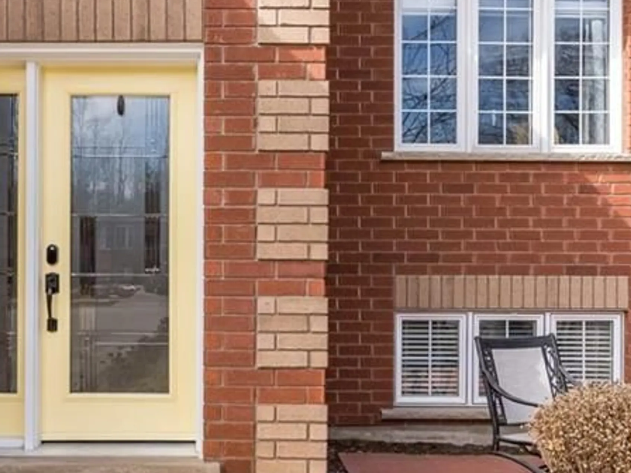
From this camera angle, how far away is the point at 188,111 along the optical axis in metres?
3.77

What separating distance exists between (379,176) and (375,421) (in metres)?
1.93

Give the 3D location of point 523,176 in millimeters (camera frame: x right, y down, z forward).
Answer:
(1570, -455, 5784)

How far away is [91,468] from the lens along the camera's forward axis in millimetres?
3352

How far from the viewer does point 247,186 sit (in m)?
3.61

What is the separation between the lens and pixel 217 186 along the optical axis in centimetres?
358

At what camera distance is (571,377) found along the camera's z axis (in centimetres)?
580

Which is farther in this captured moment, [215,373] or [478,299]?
[478,299]

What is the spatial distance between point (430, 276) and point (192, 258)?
7.93 ft

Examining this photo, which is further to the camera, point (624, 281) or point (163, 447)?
point (624, 281)

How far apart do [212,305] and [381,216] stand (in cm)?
232

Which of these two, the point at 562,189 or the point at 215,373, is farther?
the point at 562,189

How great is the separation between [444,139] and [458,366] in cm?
182

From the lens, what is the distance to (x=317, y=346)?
361cm

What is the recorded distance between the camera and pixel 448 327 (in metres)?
5.67

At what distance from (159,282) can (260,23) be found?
152 centimetres

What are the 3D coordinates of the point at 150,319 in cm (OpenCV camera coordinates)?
(-95, 48, 373)

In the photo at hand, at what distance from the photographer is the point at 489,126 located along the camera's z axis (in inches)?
230

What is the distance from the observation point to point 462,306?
220 inches

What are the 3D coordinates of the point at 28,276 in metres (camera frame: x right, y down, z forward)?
(-1.61, 0.22, 3.53)

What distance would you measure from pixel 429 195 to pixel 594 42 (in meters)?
1.83
